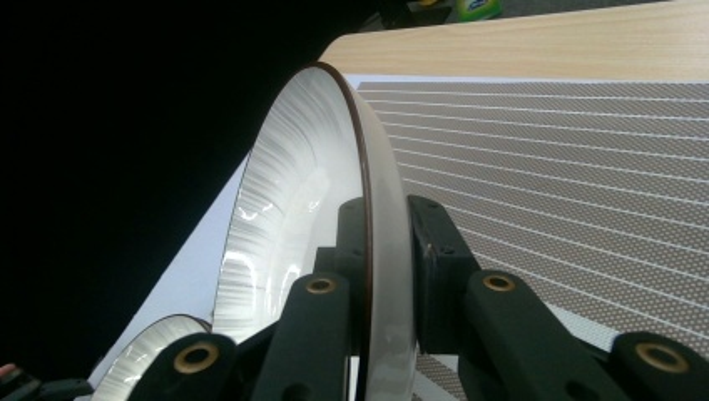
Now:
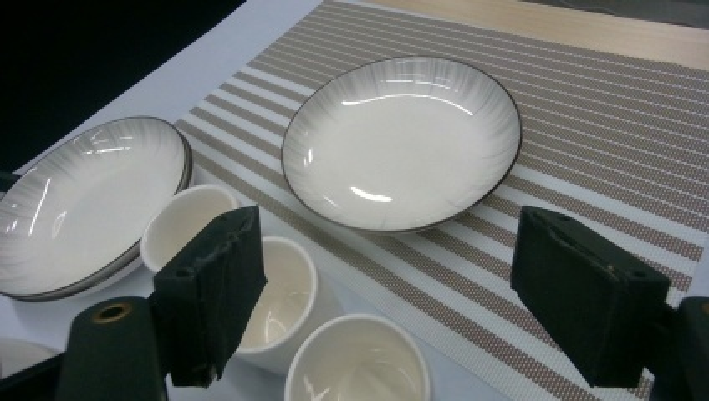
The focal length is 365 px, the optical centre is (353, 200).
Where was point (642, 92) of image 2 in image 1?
out of view
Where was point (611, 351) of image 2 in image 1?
on the gripper
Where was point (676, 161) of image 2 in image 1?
out of view
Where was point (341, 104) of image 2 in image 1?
hidden
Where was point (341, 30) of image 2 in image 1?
[387, 126]
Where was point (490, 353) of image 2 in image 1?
out of view
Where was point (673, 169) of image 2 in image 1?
out of view
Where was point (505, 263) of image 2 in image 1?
out of view
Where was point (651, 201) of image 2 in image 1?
out of view
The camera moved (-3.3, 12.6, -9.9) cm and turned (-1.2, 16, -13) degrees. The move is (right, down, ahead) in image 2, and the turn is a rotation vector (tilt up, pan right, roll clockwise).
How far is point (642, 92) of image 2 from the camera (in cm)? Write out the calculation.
Match in image 1: out of view, so can't triangulate
Estimated depth ≈ 29.1 cm
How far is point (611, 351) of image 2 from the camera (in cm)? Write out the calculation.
Match in image 1: it moves with the camera, so can't triangulate
Estimated depth ≈ 6.9 cm
